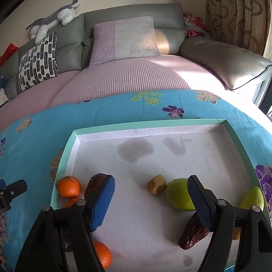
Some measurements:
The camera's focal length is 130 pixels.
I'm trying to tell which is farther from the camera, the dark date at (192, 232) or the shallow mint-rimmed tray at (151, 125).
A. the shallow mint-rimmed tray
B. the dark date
A

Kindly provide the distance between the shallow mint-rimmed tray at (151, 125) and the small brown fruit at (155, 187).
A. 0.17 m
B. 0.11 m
B

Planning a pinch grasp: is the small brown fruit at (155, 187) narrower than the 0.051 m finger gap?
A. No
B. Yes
B

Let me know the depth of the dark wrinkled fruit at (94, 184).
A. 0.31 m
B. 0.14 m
B

